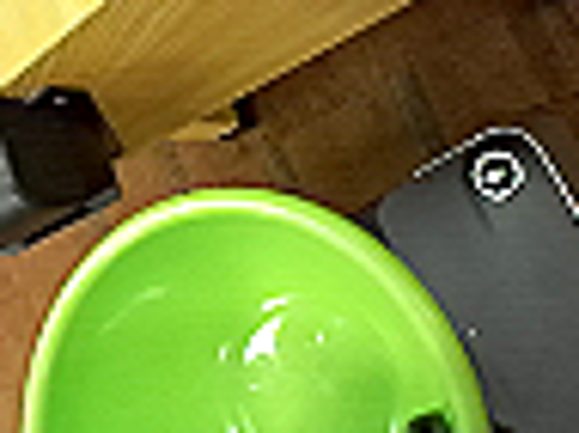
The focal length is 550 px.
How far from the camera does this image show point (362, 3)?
257 millimetres

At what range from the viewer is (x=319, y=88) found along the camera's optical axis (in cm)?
107.7

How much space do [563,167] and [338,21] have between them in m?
0.435

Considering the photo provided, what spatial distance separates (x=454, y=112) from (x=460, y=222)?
33.7 centimetres

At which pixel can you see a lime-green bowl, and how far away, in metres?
[240, 350], 0.182 metres

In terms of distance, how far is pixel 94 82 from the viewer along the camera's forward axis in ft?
0.865

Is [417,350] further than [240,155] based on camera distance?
No

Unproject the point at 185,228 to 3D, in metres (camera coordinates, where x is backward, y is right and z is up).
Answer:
(-0.165, -0.029, -0.003)

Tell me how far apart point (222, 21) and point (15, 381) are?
1963 mm

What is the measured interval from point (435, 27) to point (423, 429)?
35.49 inches

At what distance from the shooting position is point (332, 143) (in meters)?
1.076

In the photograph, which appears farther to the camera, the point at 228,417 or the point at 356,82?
the point at 356,82

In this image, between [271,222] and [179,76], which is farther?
[179,76]

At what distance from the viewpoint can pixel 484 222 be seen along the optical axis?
0.626 m

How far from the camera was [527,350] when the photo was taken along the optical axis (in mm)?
602

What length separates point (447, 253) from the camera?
0.660 metres

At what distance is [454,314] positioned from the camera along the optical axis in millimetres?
662

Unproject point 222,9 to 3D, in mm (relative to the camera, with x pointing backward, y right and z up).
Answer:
(-226, -26, 84)
